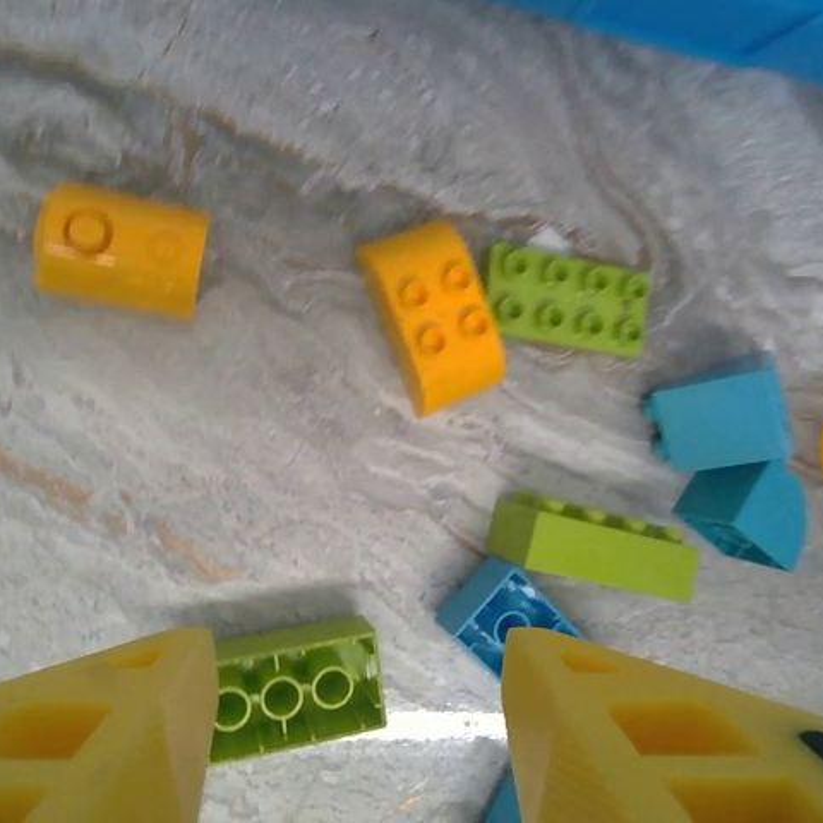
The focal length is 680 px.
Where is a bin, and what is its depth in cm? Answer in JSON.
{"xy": [753, 26], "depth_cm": 22.2}
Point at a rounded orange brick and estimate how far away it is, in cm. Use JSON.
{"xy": [120, 251], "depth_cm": 18.9}
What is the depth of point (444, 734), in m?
0.24
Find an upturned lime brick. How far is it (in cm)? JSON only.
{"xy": [295, 690], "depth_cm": 20.8}
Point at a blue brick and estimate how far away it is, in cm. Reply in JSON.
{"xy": [504, 612], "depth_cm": 22.2}
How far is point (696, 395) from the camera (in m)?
0.24
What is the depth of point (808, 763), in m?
0.06
